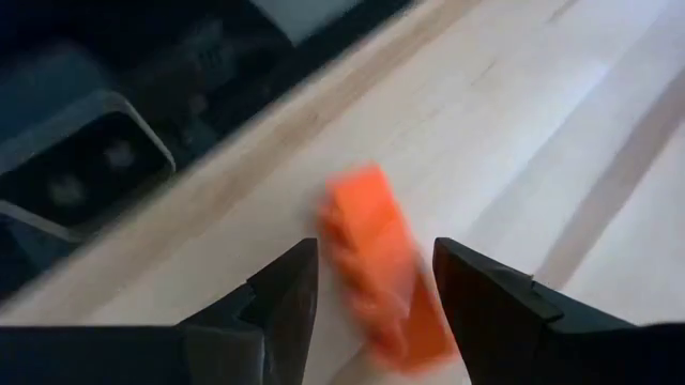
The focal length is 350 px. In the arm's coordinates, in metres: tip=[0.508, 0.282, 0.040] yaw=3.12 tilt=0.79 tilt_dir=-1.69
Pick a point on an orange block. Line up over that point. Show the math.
Orange block: pixel (377, 266)
Spot straight below the gripper: (381, 253)
Offset right in the picture ≈ -0.003 m
Offset up in the picture ≈ -0.005 m
Picture right, in the arm's axes = (cos(yaw), sin(yaw)) = (cos(3.12), sin(3.12)) = (-1.000, 0.022)
Picture up, in the arm's axes = (-sin(yaw), cos(yaw)) = (-0.022, -1.000)
Move = offset right × picture right + offset up × picture up = -0.003 × (-1.000, 0.022) + (-0.005) × (-0.022, -1.000) = (0.003, 0.005) m
Target = tip + move = (0.508, 0.282) + (0.003, 0.005) = (0.511, 0.287) m
Distance to move = √(0.003² + 0.005²) = 0.006 m
Lined up to begin with (within 0.02 m)? 0.006 < 0.02, so yes
